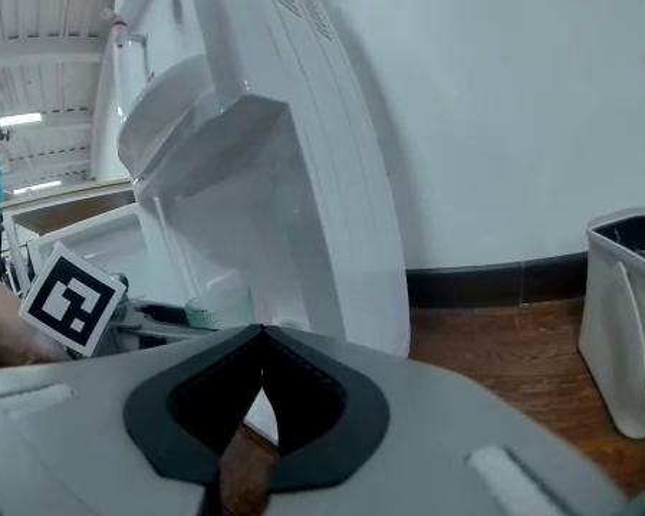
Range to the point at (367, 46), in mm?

368 millimetres.

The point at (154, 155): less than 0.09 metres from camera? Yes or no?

No.

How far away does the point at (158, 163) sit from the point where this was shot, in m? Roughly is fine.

0.17 metres.

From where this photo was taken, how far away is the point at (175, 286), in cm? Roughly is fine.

32 centimetres.

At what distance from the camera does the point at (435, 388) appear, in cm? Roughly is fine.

6 centimetres.

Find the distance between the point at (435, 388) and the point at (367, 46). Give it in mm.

600 millimetres.

